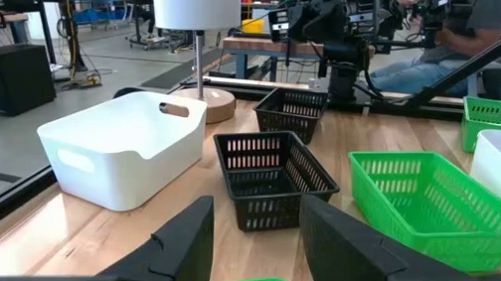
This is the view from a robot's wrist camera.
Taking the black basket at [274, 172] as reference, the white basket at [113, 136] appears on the left side in the photo.
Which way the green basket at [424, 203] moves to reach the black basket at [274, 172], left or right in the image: left.
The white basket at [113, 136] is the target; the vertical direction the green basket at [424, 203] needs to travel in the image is up.
